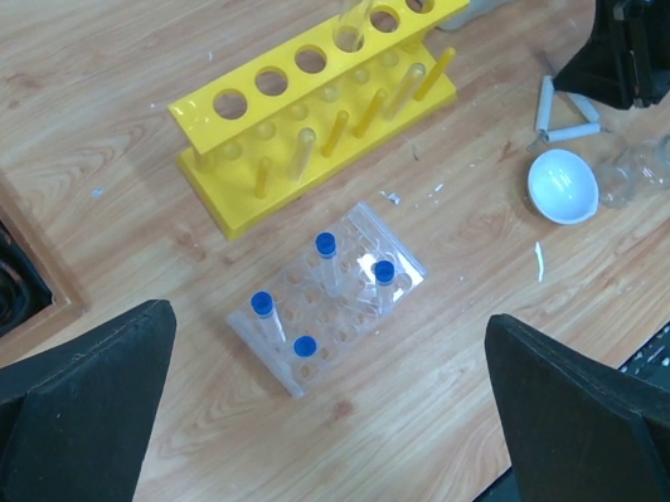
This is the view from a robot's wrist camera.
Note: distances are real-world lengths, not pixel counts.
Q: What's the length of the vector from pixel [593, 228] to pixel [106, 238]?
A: 406 millimeters or so.
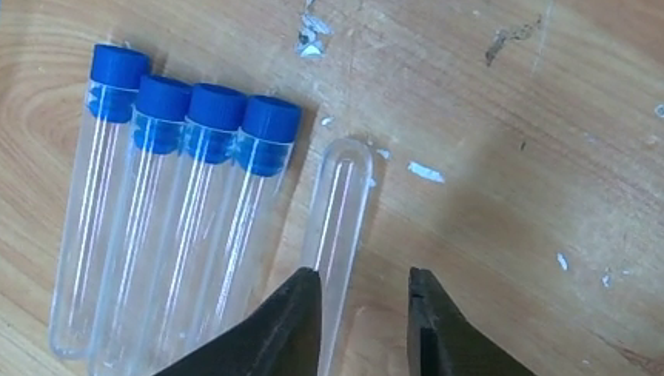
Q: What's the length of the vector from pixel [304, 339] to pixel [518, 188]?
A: 63 millimeters or so.
